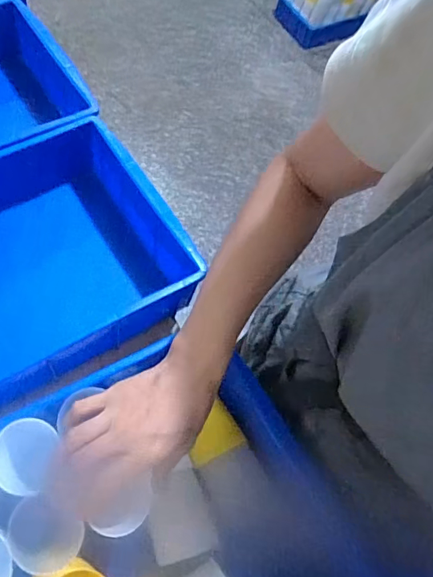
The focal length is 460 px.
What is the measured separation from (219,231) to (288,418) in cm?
112.6

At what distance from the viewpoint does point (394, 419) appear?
29.7 cm

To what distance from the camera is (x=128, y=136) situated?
162.4 centimetres

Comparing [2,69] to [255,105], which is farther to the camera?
[255,105]

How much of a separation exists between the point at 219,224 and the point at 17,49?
95.0 cm

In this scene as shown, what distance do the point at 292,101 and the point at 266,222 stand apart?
1.680 metres

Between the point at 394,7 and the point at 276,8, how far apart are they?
2.204 m

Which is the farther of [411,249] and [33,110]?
[33,110]

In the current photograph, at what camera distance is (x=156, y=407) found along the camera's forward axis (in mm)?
371

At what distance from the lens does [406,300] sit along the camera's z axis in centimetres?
26.1

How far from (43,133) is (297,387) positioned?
0.444 meters

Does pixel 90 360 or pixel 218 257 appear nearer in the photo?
pixel 218 257

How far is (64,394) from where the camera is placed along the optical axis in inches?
16.64

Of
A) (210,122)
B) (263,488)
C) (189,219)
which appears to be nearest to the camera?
(263,488)

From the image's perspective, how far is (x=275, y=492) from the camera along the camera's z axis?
0.466 metres

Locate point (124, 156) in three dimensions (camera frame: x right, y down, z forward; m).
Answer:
(-0.121, -0.169, 0.566)

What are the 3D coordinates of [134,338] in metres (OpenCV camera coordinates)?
(-0.108, 0.064, 0.574)

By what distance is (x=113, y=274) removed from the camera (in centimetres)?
60.7

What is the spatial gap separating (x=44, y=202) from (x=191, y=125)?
124.1cm

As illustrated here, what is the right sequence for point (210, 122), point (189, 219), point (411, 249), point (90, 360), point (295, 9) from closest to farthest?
point (411, 249) → point (90, 360) → point (189, 219) → point (210, 122) → point (295, 9)

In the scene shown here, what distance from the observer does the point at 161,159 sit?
1.629 meters

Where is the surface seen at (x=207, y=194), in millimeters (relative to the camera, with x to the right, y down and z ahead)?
(-44, -333, 1614)

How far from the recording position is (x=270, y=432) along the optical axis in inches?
19.09
